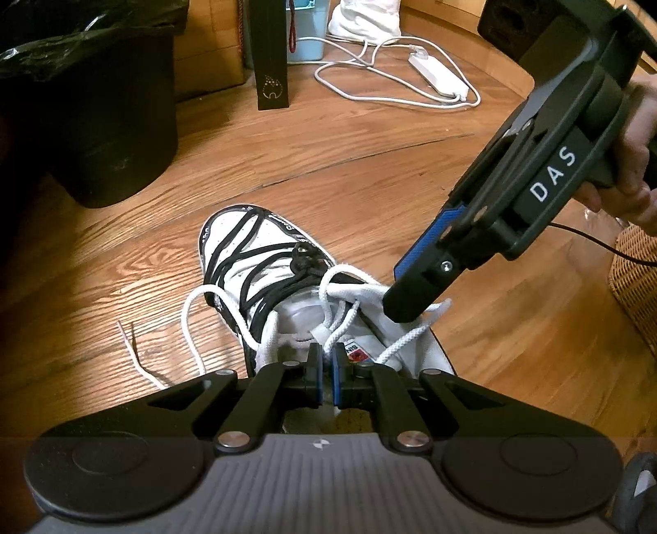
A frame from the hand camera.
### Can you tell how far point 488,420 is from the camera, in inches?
Approx. 2.3 in

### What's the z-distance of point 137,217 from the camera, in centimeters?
Approx. 32.6 cm

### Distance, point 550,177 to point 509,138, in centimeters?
Approx. 6.8 cm

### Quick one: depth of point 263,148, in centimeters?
Approx. 39.7 cm

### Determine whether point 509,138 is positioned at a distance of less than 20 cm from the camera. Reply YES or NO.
YES

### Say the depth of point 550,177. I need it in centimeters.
Approx. 7.5 cm

